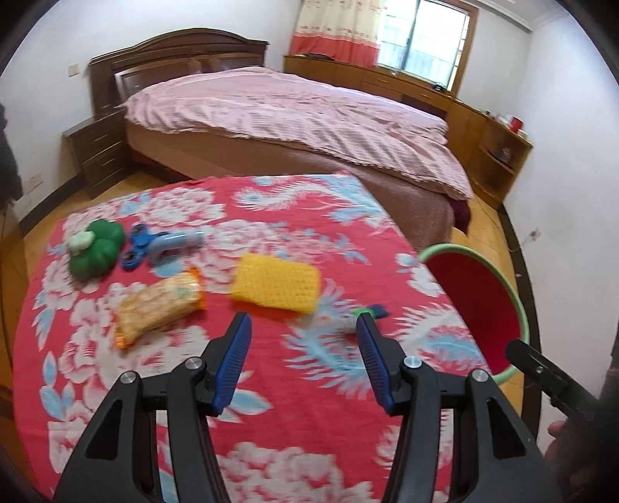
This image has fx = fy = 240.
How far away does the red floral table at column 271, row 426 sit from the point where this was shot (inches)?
Approx. 6in
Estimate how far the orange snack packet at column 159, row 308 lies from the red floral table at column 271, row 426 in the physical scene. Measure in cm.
Approx. 14cm
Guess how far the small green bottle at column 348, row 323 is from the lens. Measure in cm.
Approx. 22cm
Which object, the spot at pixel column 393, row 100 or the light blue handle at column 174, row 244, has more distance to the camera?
The spot at pixel column 393, row 100
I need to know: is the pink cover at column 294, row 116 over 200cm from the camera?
No
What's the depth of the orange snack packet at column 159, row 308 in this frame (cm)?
Approx. 18cm
